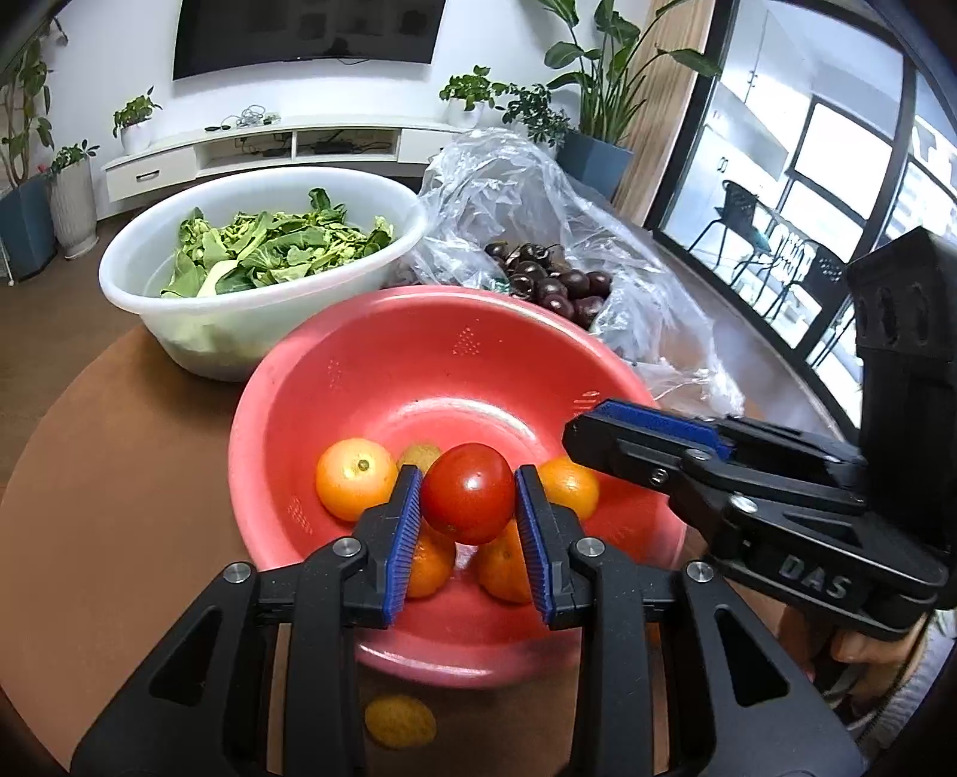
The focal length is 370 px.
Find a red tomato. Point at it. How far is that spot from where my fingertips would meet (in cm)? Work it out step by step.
Where the fingertips would meet: at (466, 479), depth ≈ 13.1 cm
Red tomato: at (470, 484), depth ≈ 10.4 cm
Ahead = object depth - fingertip depth = 10.4 - 13.1 = -2.7 cm
Right of the fingertips ≈ 0.1 cm
Down from the fingertips ≈ -0.5 cm
Distance = √(ahead² + right² + down²) = √((-2.7)² + 0.1² + (-0.5)²) = 2.7 cm
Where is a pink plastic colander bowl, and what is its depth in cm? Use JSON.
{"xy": [396, 368], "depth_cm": 20.6}
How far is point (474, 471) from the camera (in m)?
0.107
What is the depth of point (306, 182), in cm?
28.0
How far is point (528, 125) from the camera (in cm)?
157.0
